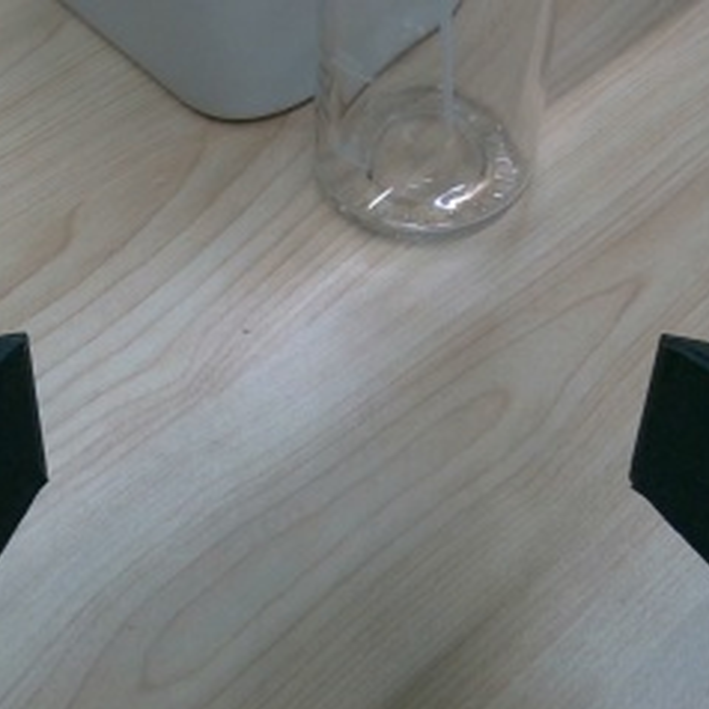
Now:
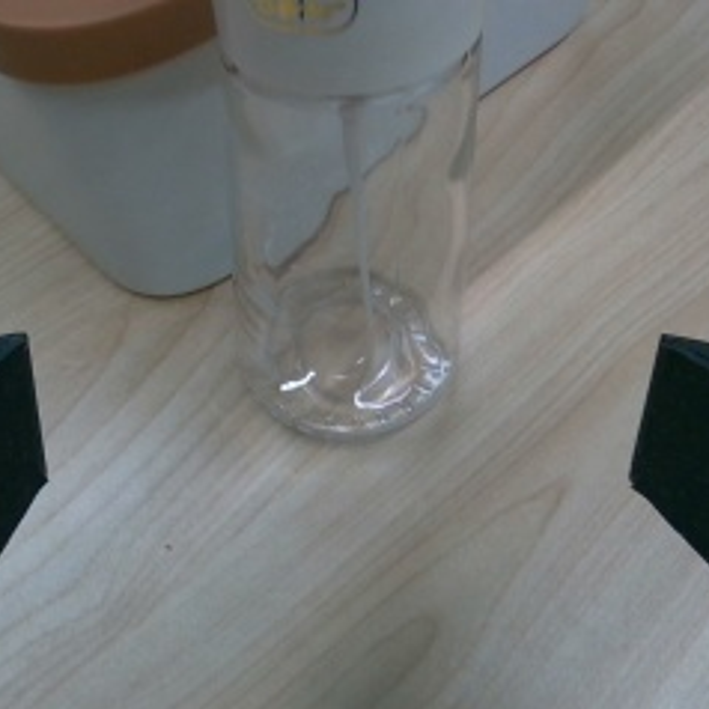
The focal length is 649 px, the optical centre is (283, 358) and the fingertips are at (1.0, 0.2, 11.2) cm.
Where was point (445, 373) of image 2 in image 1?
[522, 182]
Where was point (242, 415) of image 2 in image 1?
[318, 220]
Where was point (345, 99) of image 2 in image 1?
out of view
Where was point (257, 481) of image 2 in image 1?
[332, 275]
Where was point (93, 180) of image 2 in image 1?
out of view
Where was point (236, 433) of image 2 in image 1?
[312, 235]
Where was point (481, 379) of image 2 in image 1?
[559, 188]
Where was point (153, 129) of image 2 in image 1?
out of view
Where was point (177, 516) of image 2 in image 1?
[254, 305]
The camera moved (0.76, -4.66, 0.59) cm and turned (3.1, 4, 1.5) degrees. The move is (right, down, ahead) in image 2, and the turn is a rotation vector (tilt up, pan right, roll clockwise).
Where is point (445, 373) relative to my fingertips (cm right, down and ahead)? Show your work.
Match in image 1: (522, 182)
Lens distortion: small
Corrected for the turn = (522, 182) rotated by (-3.1, -4, -1.5) degrees = (465, 217)
Parallax in y = 217 - 373 = -156 px
Pixels from centre = 217 - 358 = -141 px
Depth = (focal length * move down - pixels from centre * move ahead) / parallax = (649 * (-4.66) - (-141) * 0.59) / (-156) = (-3024.34 - (-83.19)) / (-156) = -2941.15 / (-156) = 18.9 cm
Right of the camera = (x - centre x) * depth / focal length = (445 - 283) * 18.9 / 649 = 4.7 cm
Down from the camera = (y - centre y) * depth / focal length = (373 - 358) * 18.9 / 649 = 0.4 cm
From the fingertips = (right, down, depth) - fingertips = (4.7, 0.4, 18.9) - (1.0, 0.2, 11.2) = (3.7, 0.2, 7.7) cm
Is that point where the fingertips would close? no
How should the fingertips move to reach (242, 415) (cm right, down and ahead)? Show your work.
Match in image 1: (318, 220)
Lens distortion: small
Corrected for the turn = (318, 220) rotated by (-3.1, -4, -1.5) degrees = (269, 256)
Parallax in y = 256 - 415 = -159 px
Pixels from centre = 256 - 358 = -102 px
Depth = (focal length * move down - pixels from centre * move ahead) / parallax = (649 * (-4.66) - (-102) * 0.59) / (-159) = (-3024.34 - (-60.18)) / (-159) = -2964.16 / (-159) = 18.6 cm
Right of the camera = (x - centre x) * depth / focal length = (242 - 283) * 18.6 / 649 = -1.2 cm
Down from the camera = (y - centre y) * depth / focal length = (415 - 358) * 18.6 / 649 = 1.6 cm
From the fingertips = (right, down, depth) - fingertips = (-1.2, 1.6, 18.6) - (1.0, 0.2, 11.2) = (-2.2, 1.4, 7.4) cm
Is that point where the fingertips would close? no
